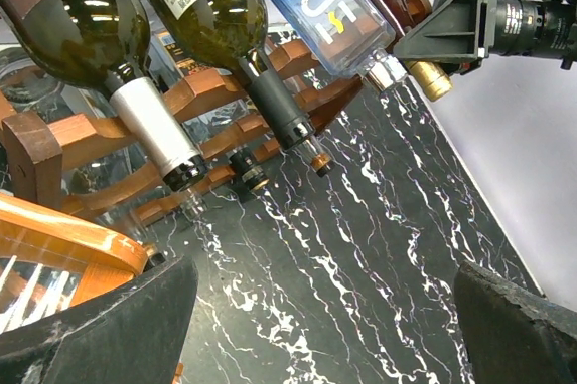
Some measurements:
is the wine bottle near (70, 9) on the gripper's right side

no

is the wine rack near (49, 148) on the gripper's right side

no

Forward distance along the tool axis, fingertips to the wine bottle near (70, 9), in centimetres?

15.6

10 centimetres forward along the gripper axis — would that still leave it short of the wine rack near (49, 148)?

no

